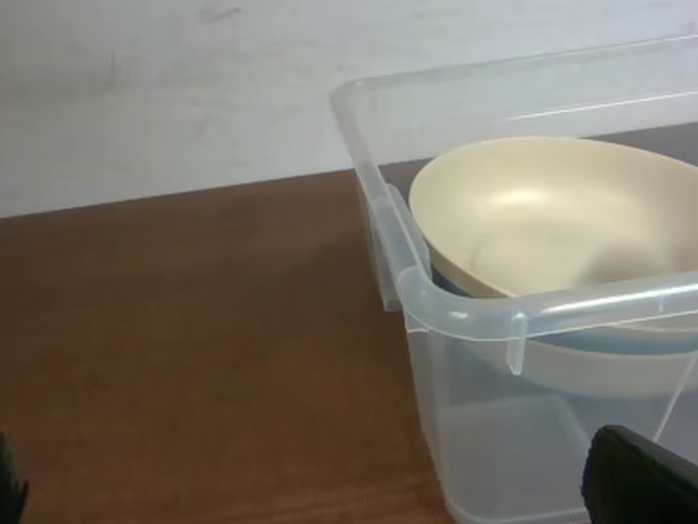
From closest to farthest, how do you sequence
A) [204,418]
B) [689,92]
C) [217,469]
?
[217,469]
[204,418]
[689,92]

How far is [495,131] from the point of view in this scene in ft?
1.418

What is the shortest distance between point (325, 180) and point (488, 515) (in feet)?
1.320

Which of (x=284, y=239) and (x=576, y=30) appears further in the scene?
(x=576, y=30)

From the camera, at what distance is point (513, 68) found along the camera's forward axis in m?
0.411

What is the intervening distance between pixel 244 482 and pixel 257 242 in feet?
0.803

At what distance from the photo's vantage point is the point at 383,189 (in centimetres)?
25.2

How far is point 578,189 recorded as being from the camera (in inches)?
16.55

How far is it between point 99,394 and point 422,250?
0.807 feet

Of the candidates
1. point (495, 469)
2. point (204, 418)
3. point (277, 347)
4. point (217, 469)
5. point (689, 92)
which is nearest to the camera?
point (495, 469)

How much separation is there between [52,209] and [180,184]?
14.2 centimetres

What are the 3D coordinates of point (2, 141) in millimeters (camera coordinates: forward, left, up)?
(572, 349, 121)

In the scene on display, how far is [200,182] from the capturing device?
61.7 centimetres

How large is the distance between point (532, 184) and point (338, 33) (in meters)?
0.252

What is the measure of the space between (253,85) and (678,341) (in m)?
0.464

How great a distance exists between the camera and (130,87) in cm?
56.0

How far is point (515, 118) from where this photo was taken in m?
0.429

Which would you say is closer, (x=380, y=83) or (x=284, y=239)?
(x=380, y=83)

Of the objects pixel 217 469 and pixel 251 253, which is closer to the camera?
pixel 217 469

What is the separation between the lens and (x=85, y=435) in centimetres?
33.0

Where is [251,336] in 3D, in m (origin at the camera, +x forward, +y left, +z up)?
(0.396, 0.065, -0.050)

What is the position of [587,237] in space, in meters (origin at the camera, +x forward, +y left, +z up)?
(0.408, -0.158, 0.017)

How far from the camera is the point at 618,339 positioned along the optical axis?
0.203m
